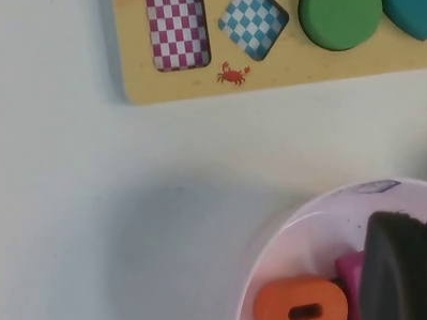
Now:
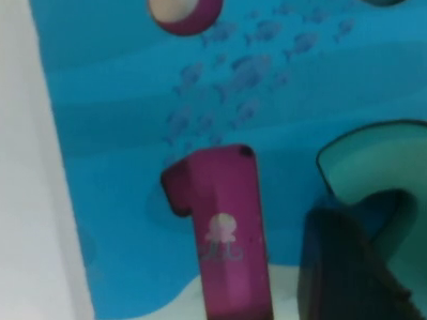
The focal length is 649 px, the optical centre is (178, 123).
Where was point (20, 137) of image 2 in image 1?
out of view
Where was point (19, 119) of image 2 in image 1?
out of view
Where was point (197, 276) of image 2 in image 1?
out of view
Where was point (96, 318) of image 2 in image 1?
out of view
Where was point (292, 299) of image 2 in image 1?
out of view
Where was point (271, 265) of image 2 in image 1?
out of view
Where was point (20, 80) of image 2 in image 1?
out of view
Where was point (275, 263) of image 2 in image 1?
out of view
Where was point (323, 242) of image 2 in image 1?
on the gripper
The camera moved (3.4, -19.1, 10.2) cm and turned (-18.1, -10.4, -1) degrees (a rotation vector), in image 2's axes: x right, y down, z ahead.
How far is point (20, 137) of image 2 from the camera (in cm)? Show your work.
Same point in image 1: out of view, so can't triangulate
Depth by eye ≈ 12.3 cm
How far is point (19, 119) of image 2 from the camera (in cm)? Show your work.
Same point in image 1: out of view, so can't triangulate
Depth by eye ≈ 12.2 cm
